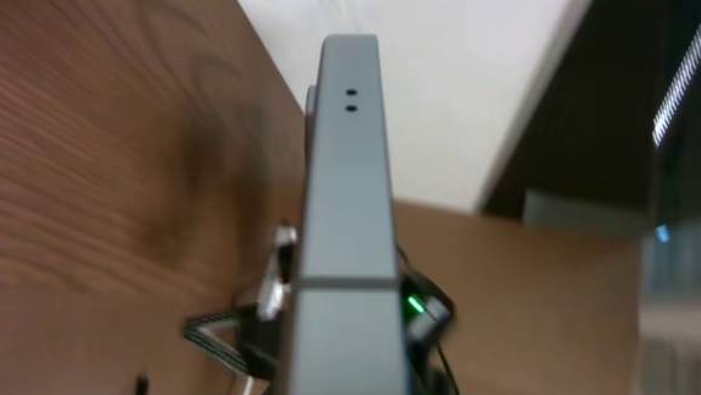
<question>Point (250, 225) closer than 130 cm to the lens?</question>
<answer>yes</answer>
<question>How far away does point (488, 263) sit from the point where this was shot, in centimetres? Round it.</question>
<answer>107</answer>
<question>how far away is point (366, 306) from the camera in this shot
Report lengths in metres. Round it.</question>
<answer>0.07</answer>
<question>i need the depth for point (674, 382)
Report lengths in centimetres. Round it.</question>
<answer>314</answer>
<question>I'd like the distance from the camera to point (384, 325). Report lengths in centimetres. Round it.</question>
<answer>7</answer>
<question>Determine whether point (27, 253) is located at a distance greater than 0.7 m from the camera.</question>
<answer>no</answer>
